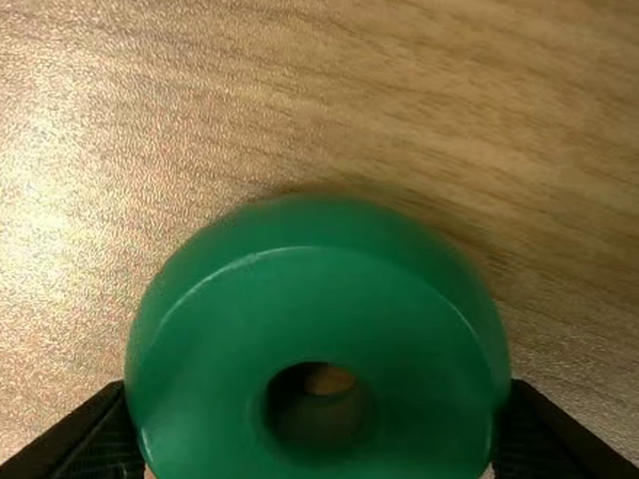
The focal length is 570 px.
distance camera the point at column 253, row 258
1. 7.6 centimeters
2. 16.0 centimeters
1.
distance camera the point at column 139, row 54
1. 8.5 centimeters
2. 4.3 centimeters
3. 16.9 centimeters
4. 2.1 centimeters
1.
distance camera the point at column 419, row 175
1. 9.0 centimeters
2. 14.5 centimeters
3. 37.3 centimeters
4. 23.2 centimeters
1.
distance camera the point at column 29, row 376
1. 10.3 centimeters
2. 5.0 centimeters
1.
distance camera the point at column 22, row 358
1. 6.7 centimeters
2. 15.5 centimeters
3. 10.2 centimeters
3.
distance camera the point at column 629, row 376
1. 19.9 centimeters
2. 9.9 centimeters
2.
